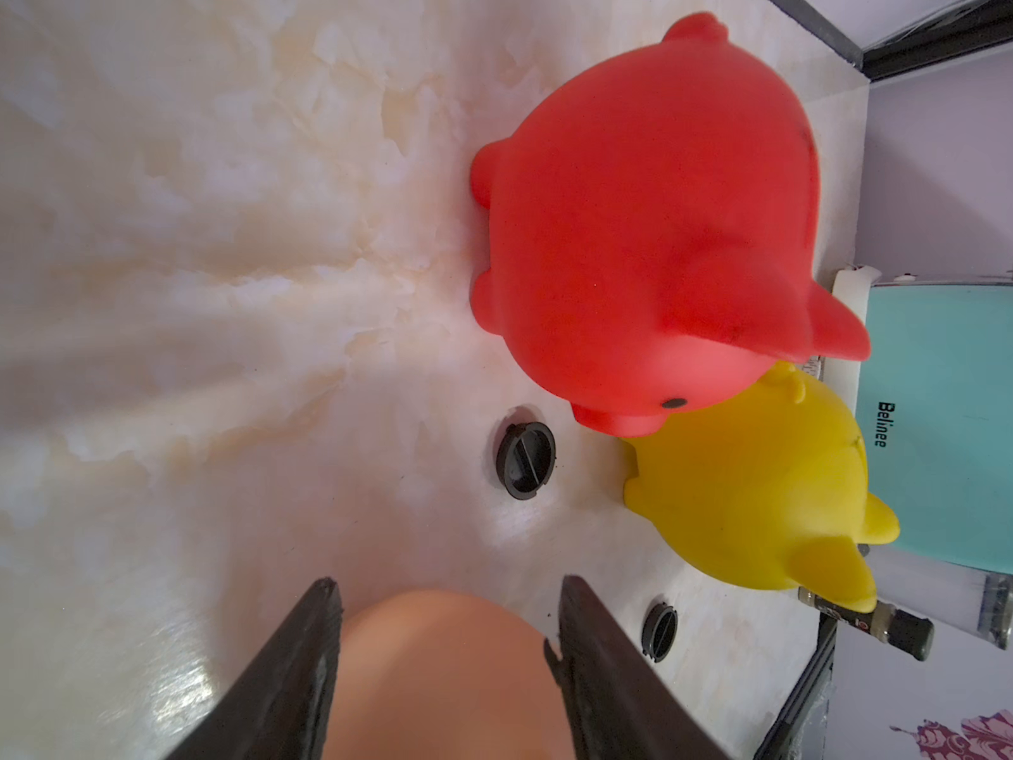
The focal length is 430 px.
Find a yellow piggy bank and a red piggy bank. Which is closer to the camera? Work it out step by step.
Yellow piggy bank: at (753, 497), depth ≈ 20.3 cm
Red piggy bank: at (648, 291), depth ≈ 11.8 cm
Comparison: 11.8 < 20.3
Answer: red piggy bank
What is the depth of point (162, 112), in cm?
11.3
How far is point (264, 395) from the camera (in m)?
0.136
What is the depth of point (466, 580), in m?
0.197
